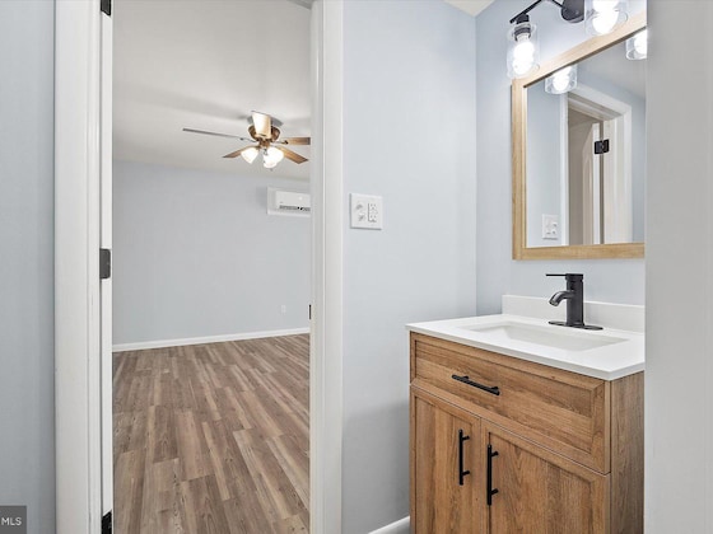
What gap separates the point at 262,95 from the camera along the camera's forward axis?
279 cm

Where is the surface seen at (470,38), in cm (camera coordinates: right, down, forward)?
(53, -107, 169)

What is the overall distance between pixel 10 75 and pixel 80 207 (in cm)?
35

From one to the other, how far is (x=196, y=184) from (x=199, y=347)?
217 centimetres

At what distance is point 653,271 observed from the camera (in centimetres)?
26

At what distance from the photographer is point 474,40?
1708mm

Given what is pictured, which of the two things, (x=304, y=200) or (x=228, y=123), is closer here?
(x=228, y=123)

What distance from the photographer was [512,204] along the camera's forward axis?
5.09ft

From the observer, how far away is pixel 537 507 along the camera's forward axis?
0.89 metres

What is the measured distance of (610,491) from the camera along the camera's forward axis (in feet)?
2.51

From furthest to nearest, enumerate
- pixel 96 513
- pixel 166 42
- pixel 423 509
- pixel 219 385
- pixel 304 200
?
pixel 304 200 → pixel 219 385 → pixel 166 42 → pixel 423 509 → pixel 96 513

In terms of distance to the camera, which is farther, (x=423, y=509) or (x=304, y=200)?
(x=304, y=200)

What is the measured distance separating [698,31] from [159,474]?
234 centimetres

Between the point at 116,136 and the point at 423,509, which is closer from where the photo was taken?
the point at 423,509

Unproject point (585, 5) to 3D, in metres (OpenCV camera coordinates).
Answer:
(0.79, -0.91, 1.27)

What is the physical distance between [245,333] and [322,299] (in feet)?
13.8

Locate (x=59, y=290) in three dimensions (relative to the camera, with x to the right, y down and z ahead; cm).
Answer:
(-76, 6, 89)

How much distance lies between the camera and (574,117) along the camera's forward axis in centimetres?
138

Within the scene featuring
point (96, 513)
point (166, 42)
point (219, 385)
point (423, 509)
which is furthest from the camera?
point (219, 385)

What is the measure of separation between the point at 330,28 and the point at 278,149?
6.70 ft

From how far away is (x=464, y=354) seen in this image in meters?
1.08

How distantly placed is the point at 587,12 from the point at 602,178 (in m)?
0.56

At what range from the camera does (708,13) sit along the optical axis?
0.74 feet
